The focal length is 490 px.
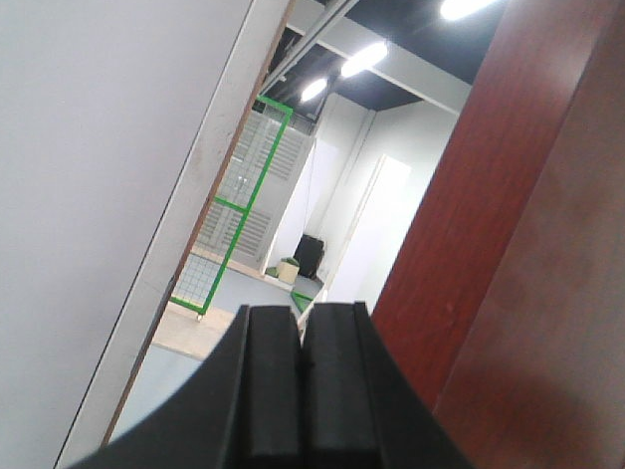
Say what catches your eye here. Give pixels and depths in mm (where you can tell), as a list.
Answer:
- white wall panel (102,194): 476 mm
- brown door (531,243)

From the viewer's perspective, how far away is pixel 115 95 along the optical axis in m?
0.460

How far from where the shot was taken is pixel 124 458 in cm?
6.8

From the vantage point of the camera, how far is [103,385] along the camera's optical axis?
0.511m

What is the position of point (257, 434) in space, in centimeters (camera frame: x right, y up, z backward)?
(-0.9, -3.3, -8.2)

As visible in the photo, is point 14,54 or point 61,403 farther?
point 61,403

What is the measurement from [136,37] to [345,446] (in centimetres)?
46.6

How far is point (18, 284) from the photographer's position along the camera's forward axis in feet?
1.553

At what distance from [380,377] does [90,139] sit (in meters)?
0.450

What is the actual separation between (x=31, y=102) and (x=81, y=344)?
24.0 centimetres

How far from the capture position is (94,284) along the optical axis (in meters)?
0.492

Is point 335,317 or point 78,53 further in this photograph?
point 78,53

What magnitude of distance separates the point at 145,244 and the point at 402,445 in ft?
1.513

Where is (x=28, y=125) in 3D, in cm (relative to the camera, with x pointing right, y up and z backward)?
(-26.2, 10.0, -44.7)

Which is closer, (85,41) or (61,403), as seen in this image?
(85,41)

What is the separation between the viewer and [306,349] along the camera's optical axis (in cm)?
10.2

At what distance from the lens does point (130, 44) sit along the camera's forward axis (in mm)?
453

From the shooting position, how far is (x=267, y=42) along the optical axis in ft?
1.569
